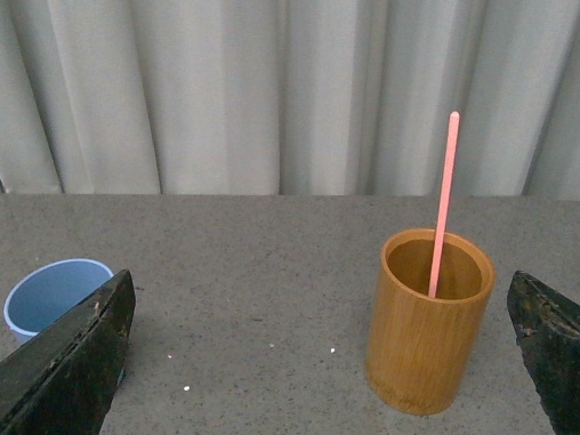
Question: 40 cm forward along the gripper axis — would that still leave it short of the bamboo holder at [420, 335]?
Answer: no

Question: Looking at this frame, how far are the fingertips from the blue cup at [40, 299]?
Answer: around 339 mm

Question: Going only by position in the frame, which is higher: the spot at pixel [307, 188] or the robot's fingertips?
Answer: the spot at pixel [307, 188]

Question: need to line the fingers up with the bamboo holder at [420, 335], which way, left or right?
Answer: right

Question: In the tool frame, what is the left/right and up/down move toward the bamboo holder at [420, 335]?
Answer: right 95 mm, down 188 mm

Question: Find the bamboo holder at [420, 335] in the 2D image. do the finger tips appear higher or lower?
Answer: higher

